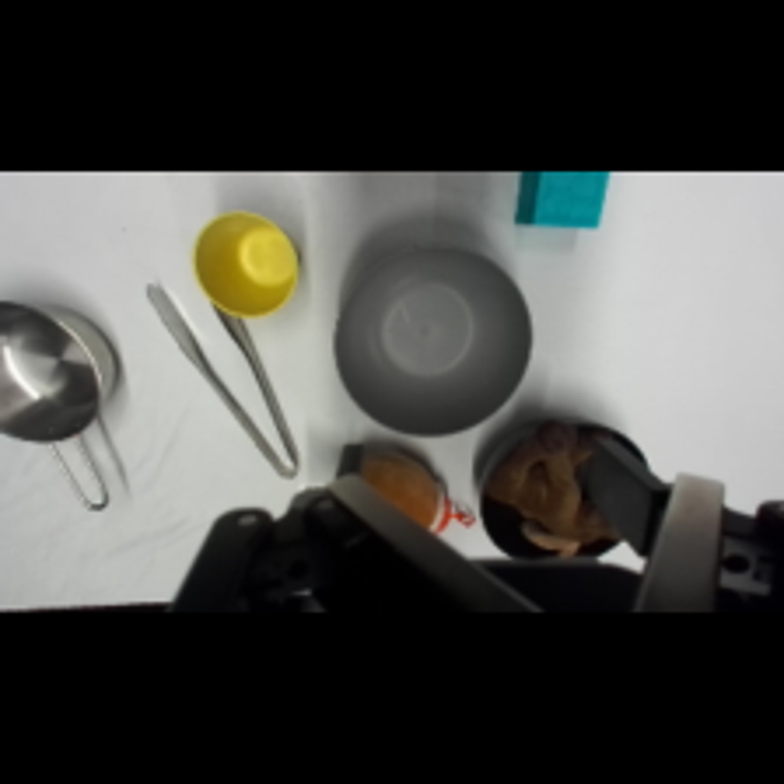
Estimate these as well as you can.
If a tracker's offset is estimated x minus true x (rightward positive), and it put the estimate on the cube @ (561, 197) when the truth was the orange toy @ (407, 488), is the offset negative or positive?
Positive

Would moving the small yellow cup @ (246, 264) a bit to the right, as the camera sees it, bring it sideways closer to the handle @ (82, 474)?
No

